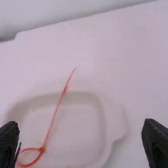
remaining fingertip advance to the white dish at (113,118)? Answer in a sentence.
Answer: Along the tool axis, the white dish at (113,118) sits beyond the tool tip by 0.139 m.
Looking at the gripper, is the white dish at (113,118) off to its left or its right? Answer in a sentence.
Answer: From the hand's current position, the white dish at (113,118) is to the right.
